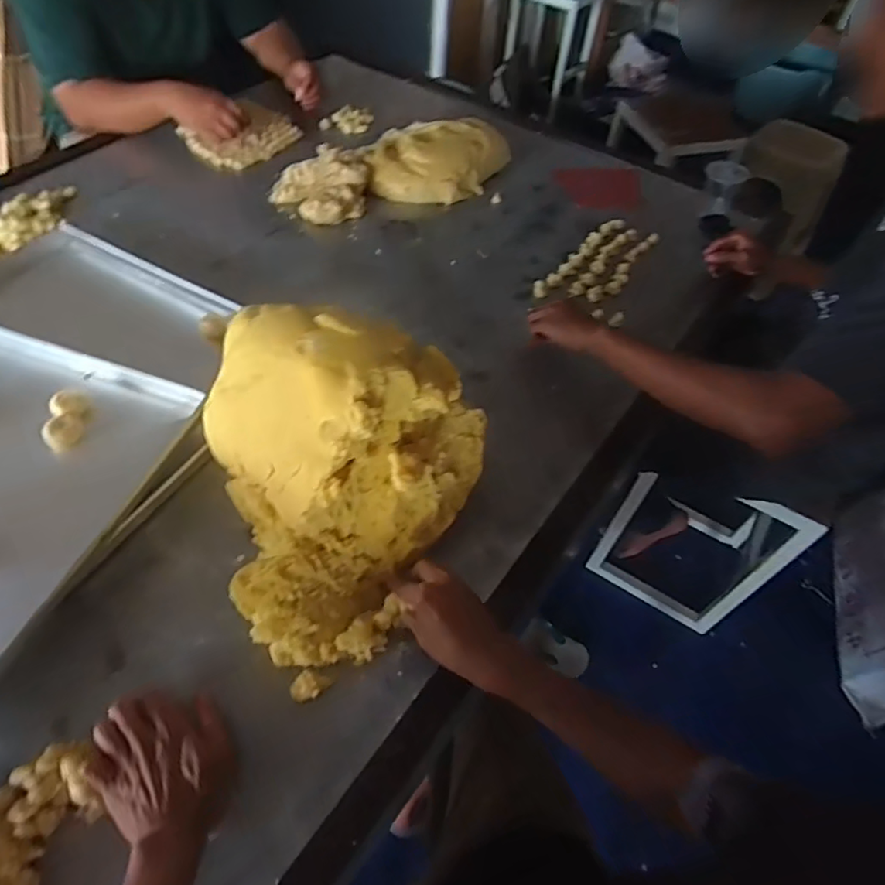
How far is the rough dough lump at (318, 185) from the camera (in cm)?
105.9
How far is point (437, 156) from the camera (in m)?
1.080
